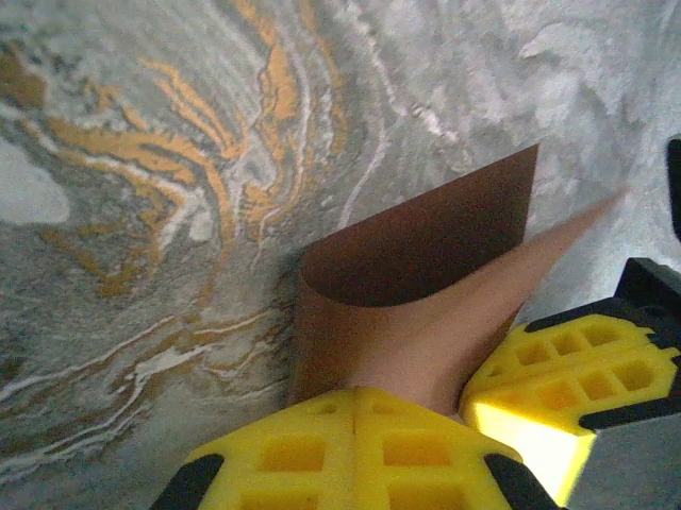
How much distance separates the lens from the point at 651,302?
158 millimetres

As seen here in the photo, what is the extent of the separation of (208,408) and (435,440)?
0.130ft

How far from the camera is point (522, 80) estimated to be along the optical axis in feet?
0.337

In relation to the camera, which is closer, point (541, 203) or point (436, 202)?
point (436, 202)

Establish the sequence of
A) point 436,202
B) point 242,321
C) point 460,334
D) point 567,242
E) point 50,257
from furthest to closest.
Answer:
point 567,242
point 460,334
point 436,202
point 242,321
point 50,257

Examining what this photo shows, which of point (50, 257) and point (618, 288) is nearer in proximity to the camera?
point (50, 257)

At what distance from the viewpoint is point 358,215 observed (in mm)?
81

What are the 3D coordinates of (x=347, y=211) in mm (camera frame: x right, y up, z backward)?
(0, 8, -79)

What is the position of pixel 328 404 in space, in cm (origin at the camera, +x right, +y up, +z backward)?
(-0.3, -2.9, -8.2)

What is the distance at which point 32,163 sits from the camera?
4.4cm

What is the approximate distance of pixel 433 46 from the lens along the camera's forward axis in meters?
0.078

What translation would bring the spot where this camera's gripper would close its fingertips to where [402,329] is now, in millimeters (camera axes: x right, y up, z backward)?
(13, 16, -12)

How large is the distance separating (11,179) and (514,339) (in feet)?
0.502

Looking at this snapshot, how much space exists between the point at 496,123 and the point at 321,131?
0.054 meters

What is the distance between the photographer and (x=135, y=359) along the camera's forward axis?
60 millimetres

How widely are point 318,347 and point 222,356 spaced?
0.020 m

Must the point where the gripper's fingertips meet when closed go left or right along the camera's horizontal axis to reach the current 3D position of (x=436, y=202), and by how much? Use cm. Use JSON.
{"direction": "right", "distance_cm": 2.0}

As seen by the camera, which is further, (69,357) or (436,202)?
(436,202)

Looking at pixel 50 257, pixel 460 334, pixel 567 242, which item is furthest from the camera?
pixel 567 242

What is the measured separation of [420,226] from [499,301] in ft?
0.197

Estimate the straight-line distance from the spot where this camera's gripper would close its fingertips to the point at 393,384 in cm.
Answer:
2.1

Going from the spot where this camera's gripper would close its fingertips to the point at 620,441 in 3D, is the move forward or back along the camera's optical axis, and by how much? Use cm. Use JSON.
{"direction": "forward", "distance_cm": 2.2}

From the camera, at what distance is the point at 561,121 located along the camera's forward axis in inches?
4.91

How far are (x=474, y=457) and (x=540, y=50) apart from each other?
0.096m

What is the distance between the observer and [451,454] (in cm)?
6.4

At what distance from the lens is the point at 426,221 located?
0.318 feet

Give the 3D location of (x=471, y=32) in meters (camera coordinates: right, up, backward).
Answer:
(0.026, 0.045, -0.084)
